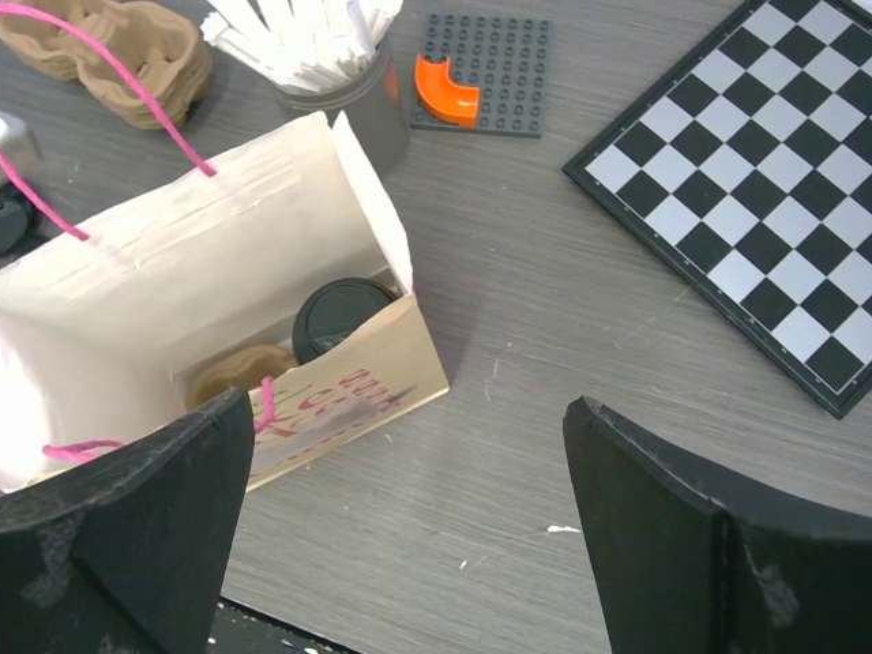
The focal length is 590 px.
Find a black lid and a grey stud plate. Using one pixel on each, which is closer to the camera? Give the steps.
Black lid: pixel (348, 300), depth ≈ 44.3 cm
Grey stud plate: pixel (496, 47), depth ≈ 58.9 cm
Compare the depths: 44.3 < 58.9
Answer: black lid
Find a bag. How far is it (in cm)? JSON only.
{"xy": [96, 326], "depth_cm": 37.3}
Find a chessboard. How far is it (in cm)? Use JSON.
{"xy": [793, 169], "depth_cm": 52.3}
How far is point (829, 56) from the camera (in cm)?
54.4
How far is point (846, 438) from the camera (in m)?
0.493
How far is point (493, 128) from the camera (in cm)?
57.2
